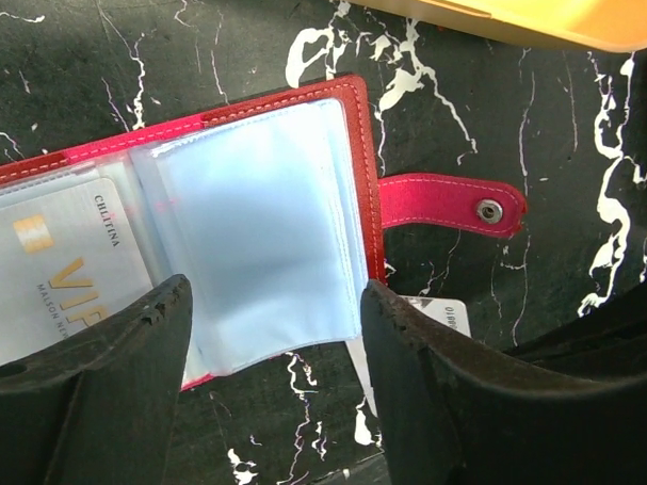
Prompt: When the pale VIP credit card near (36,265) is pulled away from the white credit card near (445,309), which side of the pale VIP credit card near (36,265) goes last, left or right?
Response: Right

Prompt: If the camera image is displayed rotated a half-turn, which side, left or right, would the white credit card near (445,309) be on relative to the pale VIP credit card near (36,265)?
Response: Left

